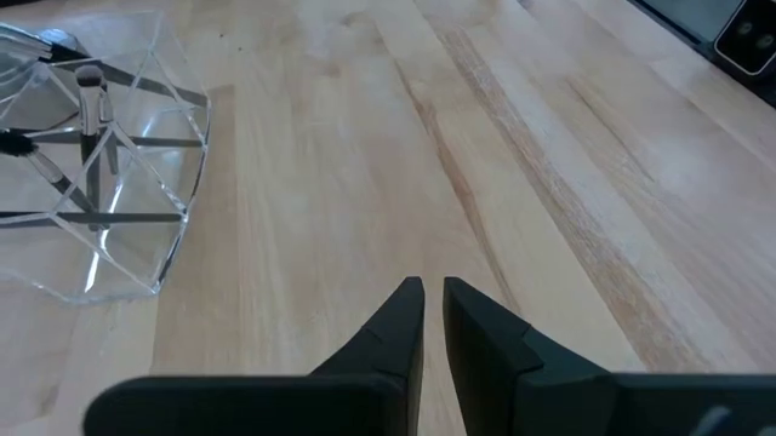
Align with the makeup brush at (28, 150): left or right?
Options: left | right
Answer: left
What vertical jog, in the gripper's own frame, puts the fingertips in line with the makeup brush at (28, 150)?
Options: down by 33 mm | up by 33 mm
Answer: up by 33 mm
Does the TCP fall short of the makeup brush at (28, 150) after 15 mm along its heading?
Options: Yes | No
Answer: Yes
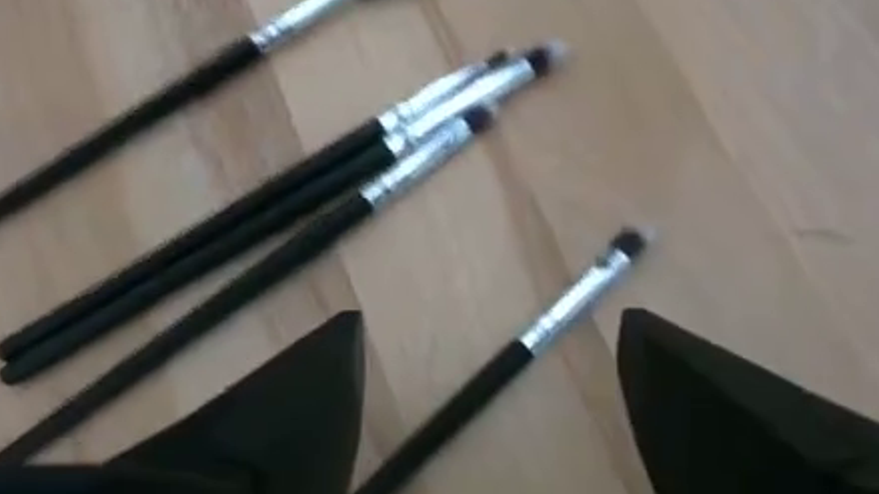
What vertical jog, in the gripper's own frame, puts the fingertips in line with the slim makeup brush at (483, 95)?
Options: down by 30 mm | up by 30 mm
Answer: up by 30 mm
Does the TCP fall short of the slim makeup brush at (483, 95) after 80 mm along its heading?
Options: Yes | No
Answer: No
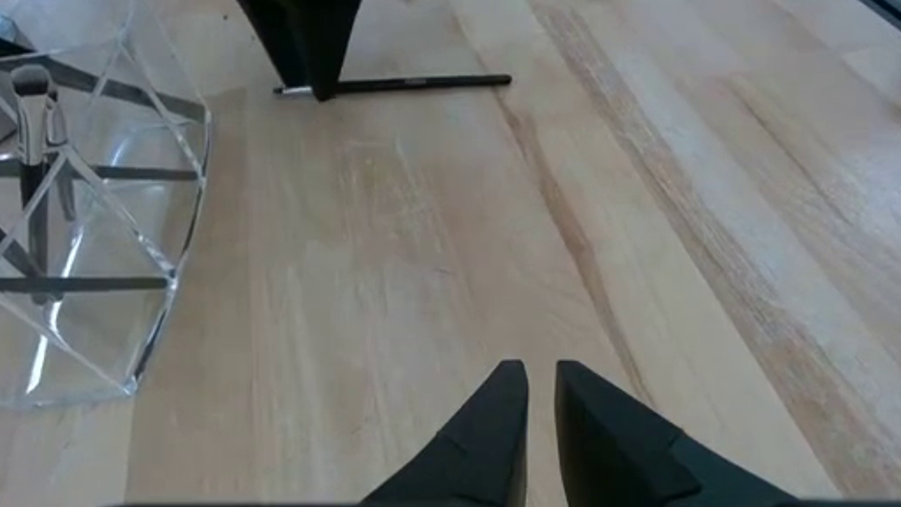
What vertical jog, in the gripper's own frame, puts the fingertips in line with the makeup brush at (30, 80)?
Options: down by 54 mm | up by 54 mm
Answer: up by 54 mm
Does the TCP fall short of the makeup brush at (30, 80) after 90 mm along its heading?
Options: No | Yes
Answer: No
